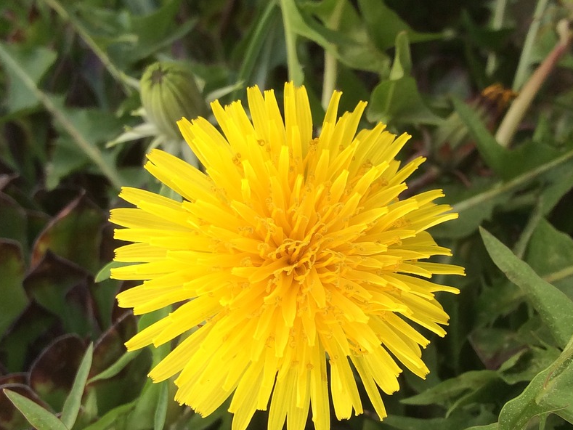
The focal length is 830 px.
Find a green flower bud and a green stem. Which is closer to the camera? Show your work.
Green flower bud: pixel (171, 96), depth ≈ 12.7 cm
Green stem: pixel (531, 90), depth ≈ 15.1 cm
Depths: 12.7 < 15.1
Answer: green flower bud
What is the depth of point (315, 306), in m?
0.11
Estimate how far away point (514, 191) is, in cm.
14.5
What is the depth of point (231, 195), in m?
0.11
